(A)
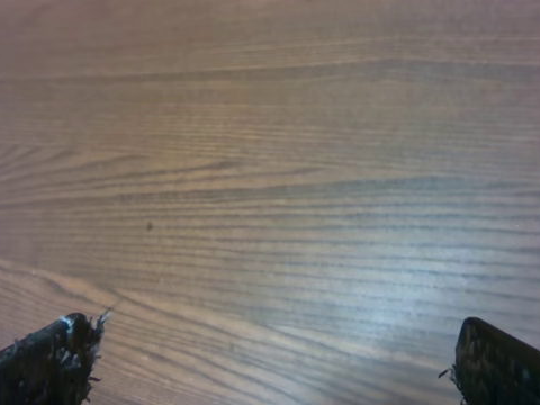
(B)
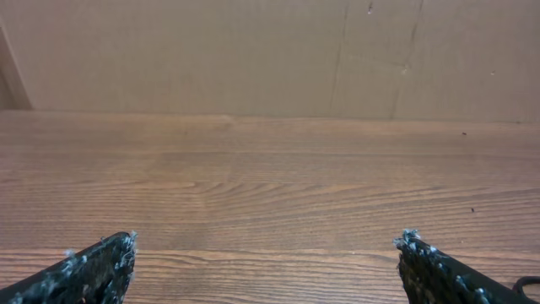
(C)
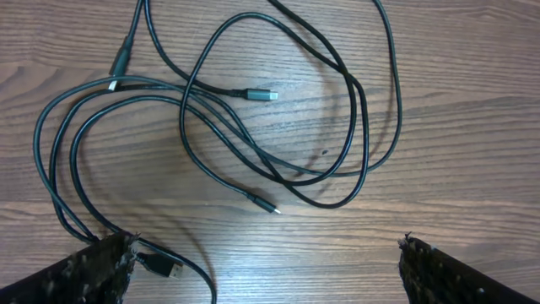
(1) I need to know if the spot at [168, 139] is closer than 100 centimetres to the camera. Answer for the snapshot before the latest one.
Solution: Yes.
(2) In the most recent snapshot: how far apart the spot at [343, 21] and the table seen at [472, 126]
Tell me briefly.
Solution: roughly 18.4 centimetres
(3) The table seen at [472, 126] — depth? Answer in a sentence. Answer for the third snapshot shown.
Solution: The depth is 29.9 centimetres.
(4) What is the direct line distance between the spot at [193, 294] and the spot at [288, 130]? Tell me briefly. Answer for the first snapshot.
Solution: ~14.9 centimetres
